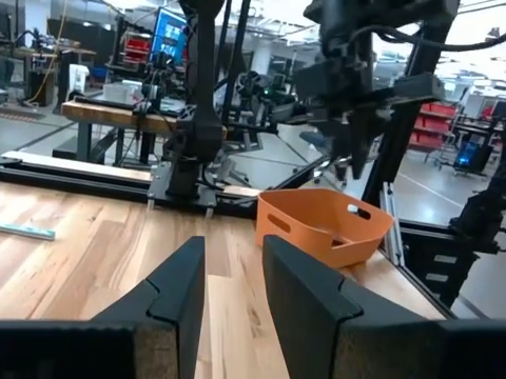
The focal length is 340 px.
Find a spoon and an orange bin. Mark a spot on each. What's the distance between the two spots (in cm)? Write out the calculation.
Spoon: at (22, 231), depth ≈ 46.2 cm
Orange bin: at (317, 208), depth ≈ 61.4 cm
Offset across the image ≈ 45.1 cm
Depth offset = 61.4 - 46.2 = 15.2 cm
Straight-line distance = √(offset across the image² + depth offset²) = √(45.1² + 15.2²) = 47.6 cm
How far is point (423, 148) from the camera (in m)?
5.338
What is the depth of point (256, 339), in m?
0.350
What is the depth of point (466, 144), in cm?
503.8
